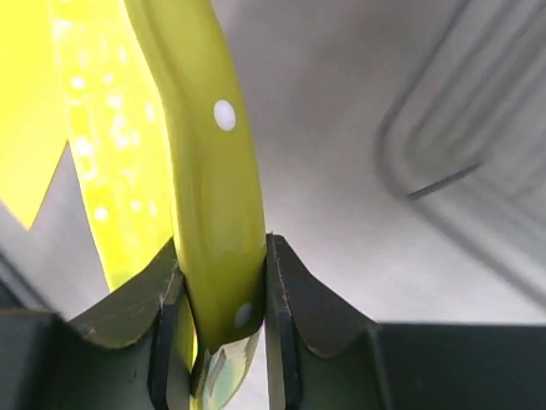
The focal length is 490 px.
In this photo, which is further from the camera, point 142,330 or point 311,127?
point 311,127

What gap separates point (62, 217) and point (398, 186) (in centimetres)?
32.0

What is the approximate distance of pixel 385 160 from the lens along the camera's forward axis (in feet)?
1.040

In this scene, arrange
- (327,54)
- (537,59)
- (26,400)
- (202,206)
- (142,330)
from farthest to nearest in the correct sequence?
1. (327,54)
2. (537,59)
3. (202,206)
4. (142,330)
5. (26,400)

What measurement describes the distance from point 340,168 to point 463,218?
82mm

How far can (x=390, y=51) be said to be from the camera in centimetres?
30.7

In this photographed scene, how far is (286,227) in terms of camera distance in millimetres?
356

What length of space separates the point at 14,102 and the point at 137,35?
446 millimetres

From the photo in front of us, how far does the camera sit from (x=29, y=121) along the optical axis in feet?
1.524

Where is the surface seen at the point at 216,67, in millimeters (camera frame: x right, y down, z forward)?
(-12, -30, 103)

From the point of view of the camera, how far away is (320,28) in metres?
0.324

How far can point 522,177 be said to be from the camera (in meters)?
0.284

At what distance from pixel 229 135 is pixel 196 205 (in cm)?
1.7

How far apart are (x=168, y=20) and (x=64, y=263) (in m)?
0.423

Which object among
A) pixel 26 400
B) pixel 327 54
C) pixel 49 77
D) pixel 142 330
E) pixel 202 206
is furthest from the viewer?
pixel 49 77

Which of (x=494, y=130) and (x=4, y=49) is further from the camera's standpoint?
(x=4, y=49)

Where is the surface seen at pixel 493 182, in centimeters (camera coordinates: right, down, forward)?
(12.8, -1.3, 29.1)

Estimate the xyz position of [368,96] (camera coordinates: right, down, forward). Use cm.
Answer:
(6.1, -7.0, 31.6)

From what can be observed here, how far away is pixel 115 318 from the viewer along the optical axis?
78 mm

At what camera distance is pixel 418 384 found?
1.29 inches

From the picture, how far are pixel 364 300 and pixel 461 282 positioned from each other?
63 millimetres

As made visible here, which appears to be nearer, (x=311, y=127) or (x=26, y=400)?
(x=26, y=400)

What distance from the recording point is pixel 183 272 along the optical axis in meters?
0.106
